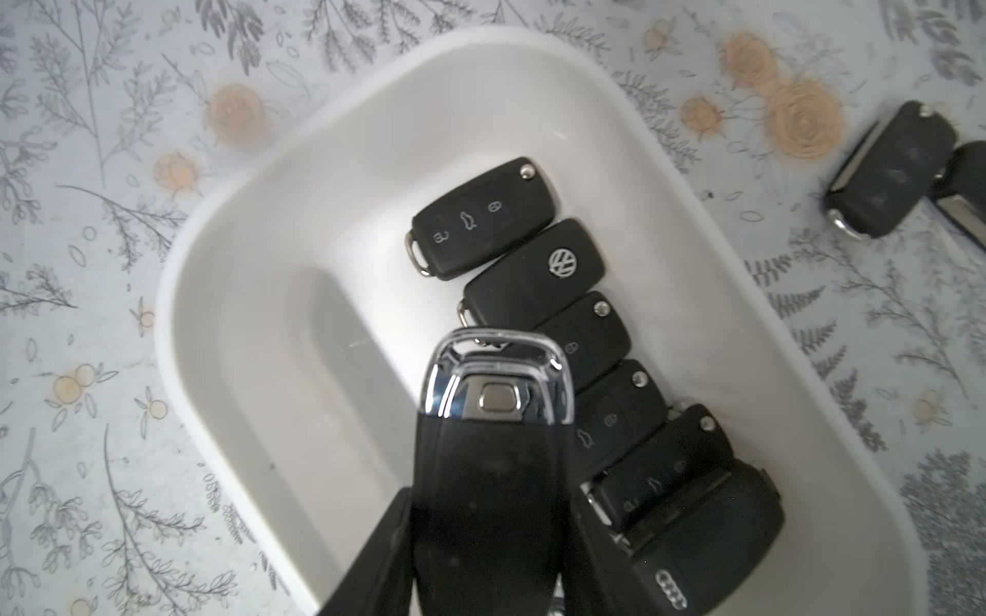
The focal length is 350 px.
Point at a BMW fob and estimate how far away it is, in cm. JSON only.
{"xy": [498, 401], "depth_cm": 8.1}
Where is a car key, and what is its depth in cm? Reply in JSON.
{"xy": [494, 212], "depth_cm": 15.5}
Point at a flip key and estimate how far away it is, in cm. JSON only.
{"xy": [621, 409], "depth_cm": 15.3}
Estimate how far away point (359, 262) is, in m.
0.167
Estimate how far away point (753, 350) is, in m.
0.120
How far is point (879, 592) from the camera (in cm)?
11.5
